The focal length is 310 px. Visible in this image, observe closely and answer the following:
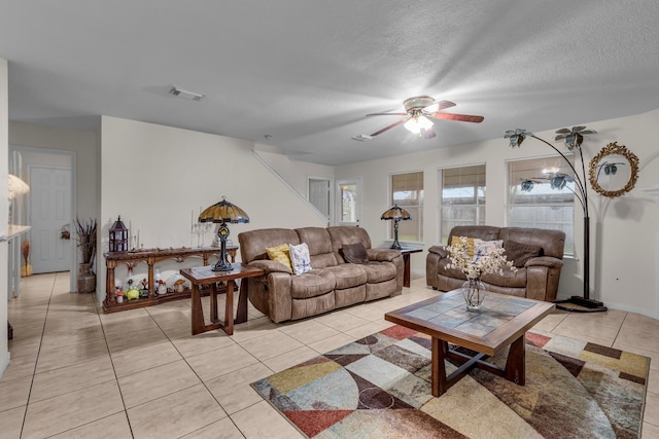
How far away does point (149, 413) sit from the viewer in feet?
6.41

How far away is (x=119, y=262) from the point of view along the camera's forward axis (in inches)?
156

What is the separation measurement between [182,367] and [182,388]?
332mm

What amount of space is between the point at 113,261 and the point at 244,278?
5.82ft

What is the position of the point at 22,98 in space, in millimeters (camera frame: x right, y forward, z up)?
(-3340, 3416, 1320)

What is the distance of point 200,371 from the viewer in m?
2.47

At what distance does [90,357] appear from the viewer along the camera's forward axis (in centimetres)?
270

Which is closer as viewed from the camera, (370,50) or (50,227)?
(370,50)

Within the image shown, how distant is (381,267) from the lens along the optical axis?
438cm

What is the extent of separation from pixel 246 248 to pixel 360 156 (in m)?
3.80

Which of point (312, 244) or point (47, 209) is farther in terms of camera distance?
point (47, 209)

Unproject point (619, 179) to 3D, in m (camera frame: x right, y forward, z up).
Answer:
(3.75, 4.07, 0.52)

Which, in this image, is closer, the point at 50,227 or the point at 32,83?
the point at 32,83

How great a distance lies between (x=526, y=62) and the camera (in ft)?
8.34

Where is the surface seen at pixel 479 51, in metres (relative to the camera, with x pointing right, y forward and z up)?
(1.13, 2.38, 1.27)

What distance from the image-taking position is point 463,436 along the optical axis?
5.79 feet

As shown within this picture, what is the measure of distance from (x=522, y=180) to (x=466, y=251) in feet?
10.8

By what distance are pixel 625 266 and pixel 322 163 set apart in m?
5.78

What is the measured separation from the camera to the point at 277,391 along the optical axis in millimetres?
2186

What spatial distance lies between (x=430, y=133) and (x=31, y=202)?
758cm

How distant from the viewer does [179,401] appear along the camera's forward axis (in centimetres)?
208

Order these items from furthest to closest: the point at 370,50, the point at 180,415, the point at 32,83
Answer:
1. the point at 32,83
2. the point at 370,50
3. the point at 180,415

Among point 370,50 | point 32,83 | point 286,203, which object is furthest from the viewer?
point 286,203
